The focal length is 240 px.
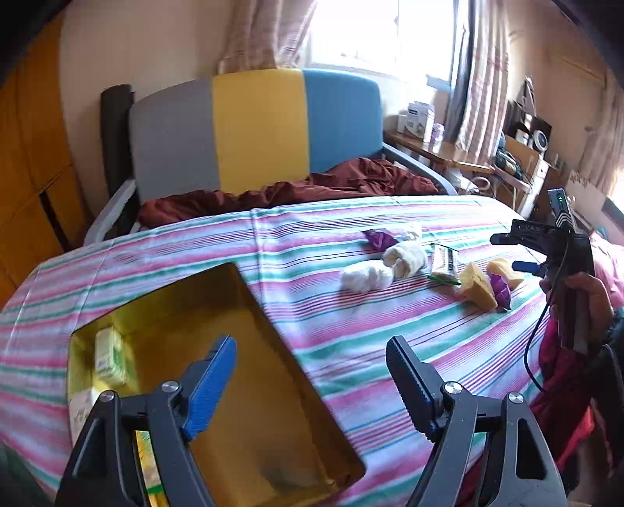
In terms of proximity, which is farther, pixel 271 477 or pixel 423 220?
pixel 423 220

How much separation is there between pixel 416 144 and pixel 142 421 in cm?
136.0

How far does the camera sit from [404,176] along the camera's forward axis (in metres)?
0.76

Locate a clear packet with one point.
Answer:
(445, 261)

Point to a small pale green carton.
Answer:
(109,355)

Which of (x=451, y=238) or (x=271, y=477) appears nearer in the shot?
(x=271, y=477)

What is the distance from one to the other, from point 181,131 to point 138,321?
0.82 m

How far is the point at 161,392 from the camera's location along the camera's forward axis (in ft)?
0.21

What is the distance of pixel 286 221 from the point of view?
45.7 centimetres

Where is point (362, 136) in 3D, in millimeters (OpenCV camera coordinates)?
(235, -617, 944)

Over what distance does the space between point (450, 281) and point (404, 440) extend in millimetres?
255

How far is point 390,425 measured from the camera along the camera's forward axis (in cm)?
20.0

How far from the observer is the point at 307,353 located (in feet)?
0.88

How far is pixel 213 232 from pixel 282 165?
61.7 centimetres

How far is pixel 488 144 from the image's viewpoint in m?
1.22

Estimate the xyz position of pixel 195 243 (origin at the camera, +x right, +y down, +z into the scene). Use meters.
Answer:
(-0.214, -0.054, 0.408)

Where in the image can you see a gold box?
[269,335]

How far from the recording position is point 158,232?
17.14 inches

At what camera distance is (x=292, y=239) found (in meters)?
0.42

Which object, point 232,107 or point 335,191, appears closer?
point 335,191

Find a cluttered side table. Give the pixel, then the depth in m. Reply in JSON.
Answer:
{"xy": [438, 148], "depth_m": 1.066}

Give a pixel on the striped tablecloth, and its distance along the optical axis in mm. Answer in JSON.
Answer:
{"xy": [351, 351], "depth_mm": 265}

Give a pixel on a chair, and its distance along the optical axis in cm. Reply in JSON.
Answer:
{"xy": [254, 125], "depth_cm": 79.8}
